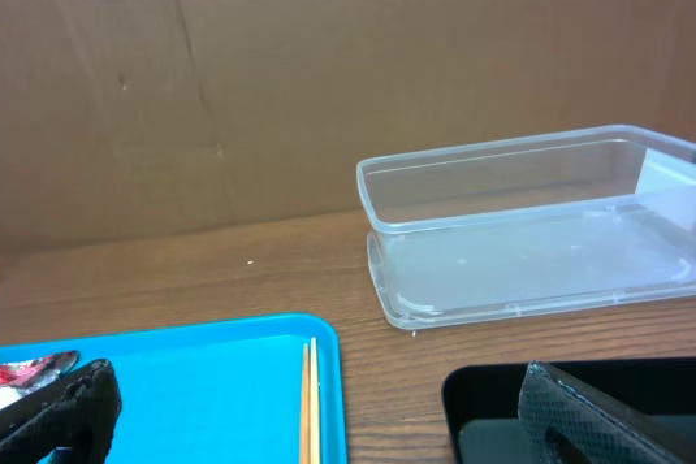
tool-frame move to the black tray seen at 681,390: Right by 22.2 centimetres; down by 12.6 centimetres; forward by 12.2 centimetres
